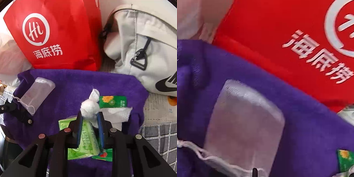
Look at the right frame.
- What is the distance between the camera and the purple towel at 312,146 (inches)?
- The purple towel at 312,146 sits about 9.2 in away.
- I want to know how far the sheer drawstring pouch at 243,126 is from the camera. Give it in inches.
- 6.9 in.
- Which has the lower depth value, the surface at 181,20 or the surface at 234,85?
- The surface at 181,20, by the look of it.
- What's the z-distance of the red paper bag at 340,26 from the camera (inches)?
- I'd say 6.2 in.
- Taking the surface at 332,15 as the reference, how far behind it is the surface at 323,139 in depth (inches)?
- Roughly 4.2 in.
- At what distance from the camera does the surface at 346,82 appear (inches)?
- That's 8.5 in.
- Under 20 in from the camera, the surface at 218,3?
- Yes
